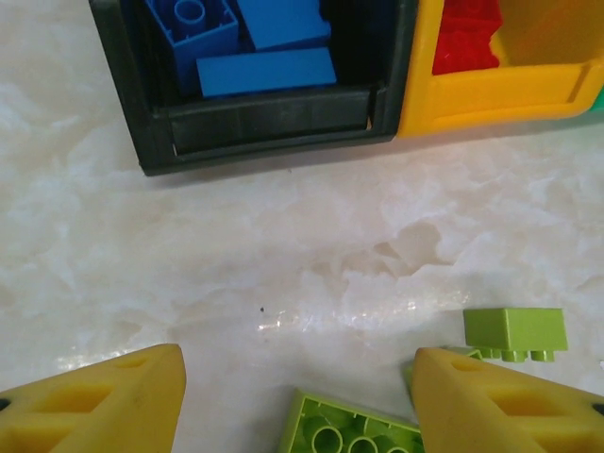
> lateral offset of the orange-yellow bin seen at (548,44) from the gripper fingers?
right 145 mm
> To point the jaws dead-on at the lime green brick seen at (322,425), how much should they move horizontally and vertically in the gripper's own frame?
right 10 mm / down 68 mm
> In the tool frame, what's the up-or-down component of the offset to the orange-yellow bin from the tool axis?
up 75 mm
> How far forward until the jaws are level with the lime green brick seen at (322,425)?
33 mm
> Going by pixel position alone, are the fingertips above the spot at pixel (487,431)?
yes
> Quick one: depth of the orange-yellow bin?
213 mm
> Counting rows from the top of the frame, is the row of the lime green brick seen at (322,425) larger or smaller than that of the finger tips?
larger
